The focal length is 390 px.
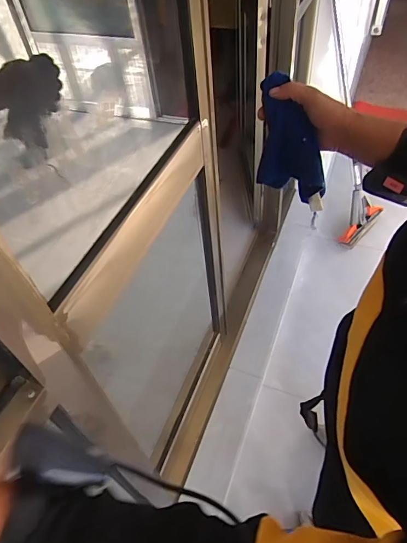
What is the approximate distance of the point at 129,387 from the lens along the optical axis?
4.770ft

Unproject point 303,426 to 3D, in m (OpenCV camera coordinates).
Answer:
(0.347, 0.539, 1.380)

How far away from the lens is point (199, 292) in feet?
5.275

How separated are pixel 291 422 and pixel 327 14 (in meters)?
1.522

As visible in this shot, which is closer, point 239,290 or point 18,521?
point 18,521

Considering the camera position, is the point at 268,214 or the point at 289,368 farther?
the point at 268,214

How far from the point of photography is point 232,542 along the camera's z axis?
0.891ft

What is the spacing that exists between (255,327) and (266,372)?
0.195m

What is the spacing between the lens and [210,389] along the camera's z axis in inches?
55.44

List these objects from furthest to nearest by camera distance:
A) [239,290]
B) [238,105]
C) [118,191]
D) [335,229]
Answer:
[118,191]
[238,105]
[335,229]
[239,290]

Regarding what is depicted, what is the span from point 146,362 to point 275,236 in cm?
83.2

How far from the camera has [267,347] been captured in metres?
1.551

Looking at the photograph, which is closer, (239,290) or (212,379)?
(212,379)

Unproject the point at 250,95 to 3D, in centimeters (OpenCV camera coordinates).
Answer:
(25.0, -94.2, 208.6)

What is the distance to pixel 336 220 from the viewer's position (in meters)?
1.873

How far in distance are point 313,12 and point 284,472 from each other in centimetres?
162.9

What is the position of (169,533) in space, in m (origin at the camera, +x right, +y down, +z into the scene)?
(-0.024, 0.185, 0.279)

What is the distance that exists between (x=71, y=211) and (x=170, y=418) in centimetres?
138.6

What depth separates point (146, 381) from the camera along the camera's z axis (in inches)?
58.33

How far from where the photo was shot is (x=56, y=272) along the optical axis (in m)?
1.834

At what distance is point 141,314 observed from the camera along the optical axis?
5.124ft

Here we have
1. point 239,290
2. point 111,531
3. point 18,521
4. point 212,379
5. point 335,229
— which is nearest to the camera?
point 18,521

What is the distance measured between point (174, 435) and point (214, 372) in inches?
10.28
